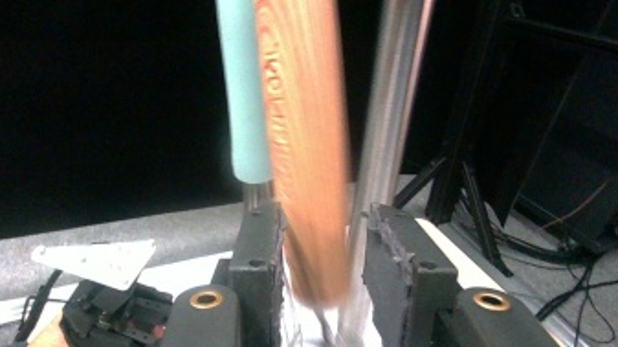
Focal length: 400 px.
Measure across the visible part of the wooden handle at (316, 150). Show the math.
Physical span: about 2.2 cm
Endpoints: (272, 155), (345, 148)
Span in pixels = sqrt((345 - 272)^2 + (155 - 148)^2) = 73 px
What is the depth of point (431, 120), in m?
1.557
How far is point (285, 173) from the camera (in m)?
0.122
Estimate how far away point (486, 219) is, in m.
1.454
